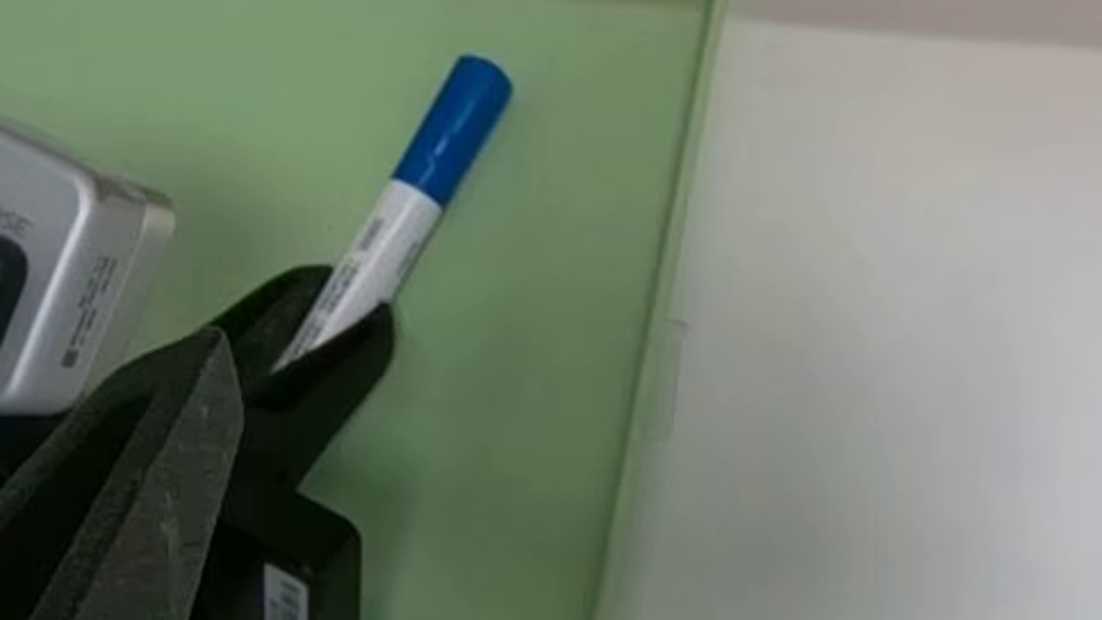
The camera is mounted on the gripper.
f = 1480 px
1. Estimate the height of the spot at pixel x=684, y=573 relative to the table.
Around 0.0 cm
